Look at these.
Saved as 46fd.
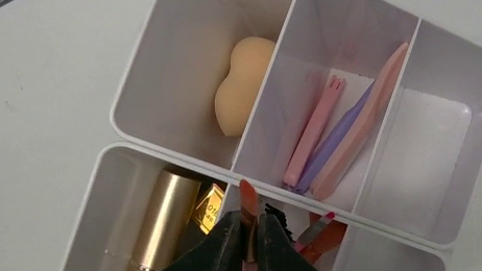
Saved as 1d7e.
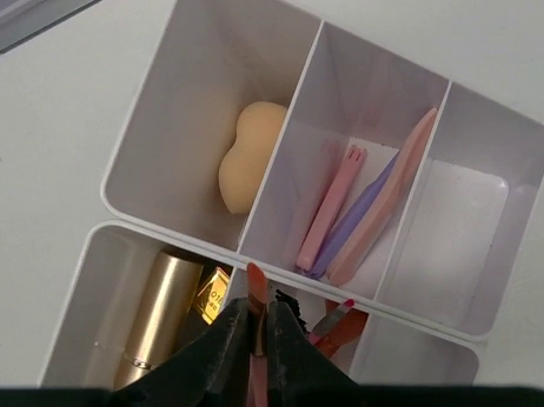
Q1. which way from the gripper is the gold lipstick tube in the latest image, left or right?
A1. left

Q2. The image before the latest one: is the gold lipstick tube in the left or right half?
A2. left

